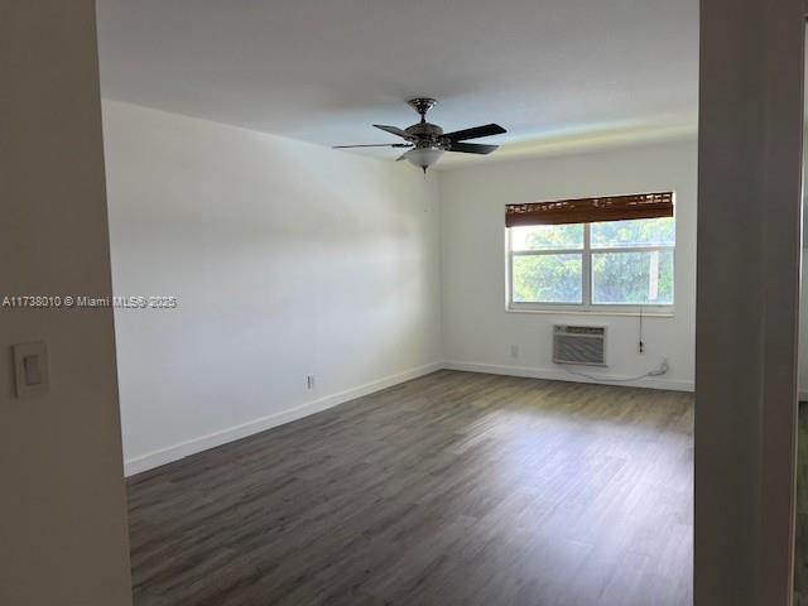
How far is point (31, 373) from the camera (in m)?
1.232
